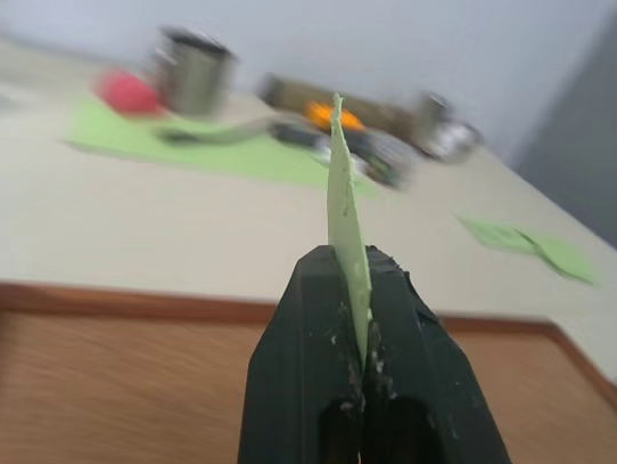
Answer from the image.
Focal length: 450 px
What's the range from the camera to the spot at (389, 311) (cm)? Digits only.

6.8

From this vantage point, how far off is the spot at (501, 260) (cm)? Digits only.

46.6

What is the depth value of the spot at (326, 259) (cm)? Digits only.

8.1

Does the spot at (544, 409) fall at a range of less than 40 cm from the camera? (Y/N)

Y

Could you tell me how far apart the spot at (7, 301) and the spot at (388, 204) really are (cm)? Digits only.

36.3

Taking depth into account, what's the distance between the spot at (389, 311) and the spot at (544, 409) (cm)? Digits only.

27.7

